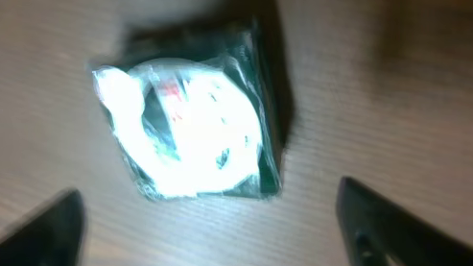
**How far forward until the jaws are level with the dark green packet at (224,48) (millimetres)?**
The remaining forward travel before the fingers are even with the dark green packet at (224,48) is 17 millimetres.

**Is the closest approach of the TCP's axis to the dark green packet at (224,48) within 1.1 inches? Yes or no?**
no

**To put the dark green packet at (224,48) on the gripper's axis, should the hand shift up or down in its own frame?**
For pointing at the dark green packet at (224,48), the required vertical shift in the gripper frame is up.

